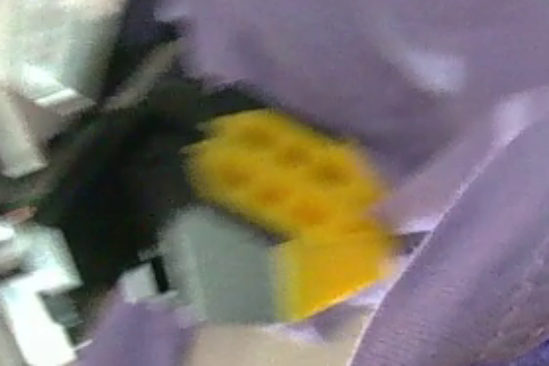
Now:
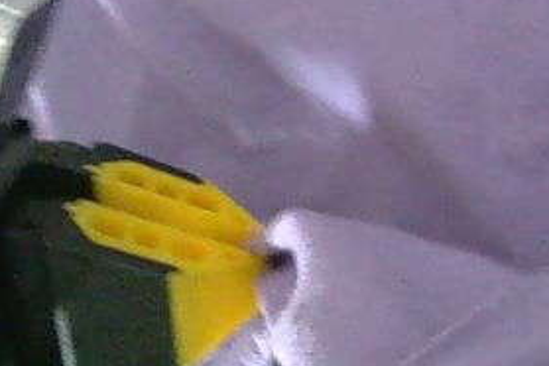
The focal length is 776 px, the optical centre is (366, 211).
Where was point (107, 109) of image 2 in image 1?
out of view
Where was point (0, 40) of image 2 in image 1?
moved
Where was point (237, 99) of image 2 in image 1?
out of view
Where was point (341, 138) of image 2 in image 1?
out of view
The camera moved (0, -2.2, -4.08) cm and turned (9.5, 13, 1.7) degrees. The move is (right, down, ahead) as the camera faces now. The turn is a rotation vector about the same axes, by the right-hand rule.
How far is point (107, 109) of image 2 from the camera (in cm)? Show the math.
In image 1: out of view, so can't triangulate
Estimated depth ≈ 39.7 cm
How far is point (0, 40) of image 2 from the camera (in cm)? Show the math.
In image 1: it moved, so can't triangulate
Estimated depth ≈ 18.7 cm
